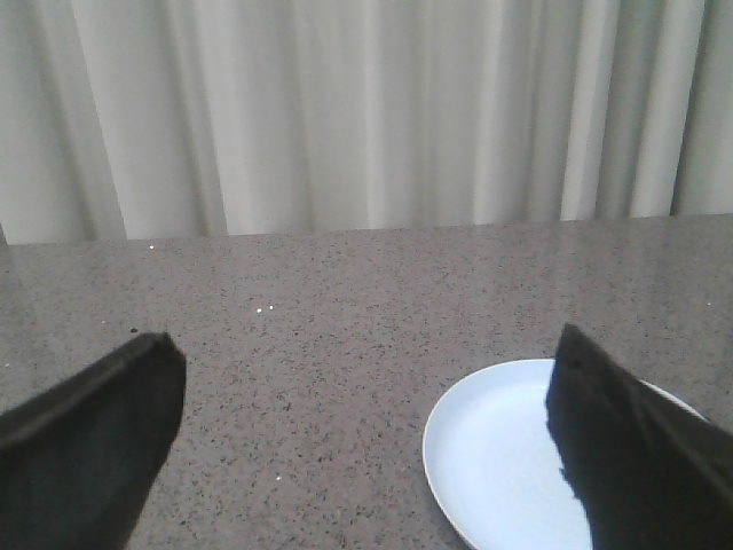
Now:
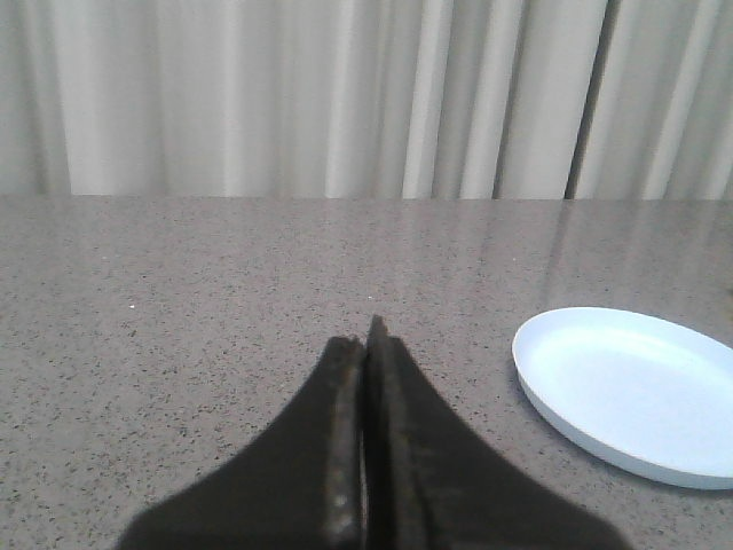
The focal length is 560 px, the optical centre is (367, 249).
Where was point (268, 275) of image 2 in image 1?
[419, 328]
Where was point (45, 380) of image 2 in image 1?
[210, 461]
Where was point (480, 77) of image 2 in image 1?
[653, 77]
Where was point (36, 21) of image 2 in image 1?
[188, 73]
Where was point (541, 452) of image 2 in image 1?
out of view
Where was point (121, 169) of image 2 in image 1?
[271, 208]
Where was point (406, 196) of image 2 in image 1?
[565, 218]
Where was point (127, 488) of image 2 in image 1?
out of view
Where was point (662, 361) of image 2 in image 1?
out of view
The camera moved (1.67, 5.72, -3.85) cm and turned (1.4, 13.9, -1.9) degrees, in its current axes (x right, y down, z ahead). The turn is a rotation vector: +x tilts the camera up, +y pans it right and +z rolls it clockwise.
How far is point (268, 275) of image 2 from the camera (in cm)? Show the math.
Match in image 1: (419, 328)
Lens distortion: small
Corrected for the turn = (419, 328) rotated by (-1.4, -13.9, 1.9) degrees = (279, 342)
Shift in y = 342 − 275 = 67 px
Pixels from centre = 342 − 249 = 93 px
Depth = (focal length × move down − pixels from centre × move ahead) / shift = (560 × 5.72 − 93 × (-3.85)) / 67 = (3203.2 − (-358.05)) / 67 = 3561.25 / 67 = 53.2 cm
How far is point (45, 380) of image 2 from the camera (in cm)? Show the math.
Match in image 1: (210, 461)
Lens distortion: small
Corrected for the turn = (210, 461) rotated by (-1.4, -13.9, 1.9) degrees = (38, 493)
Shift in y = 493 − 380 = 113 px
Pixels from centre = 493 − 249 = 244 px
Depth = (focal length × move down − pixels from centre × move ahead) / shift = (560 × 5.72 − 244 × (-3.85)) / 113 = (3203.2 − (-939.4)) / 113 = 4142.6 / 113 = 36.7 cm
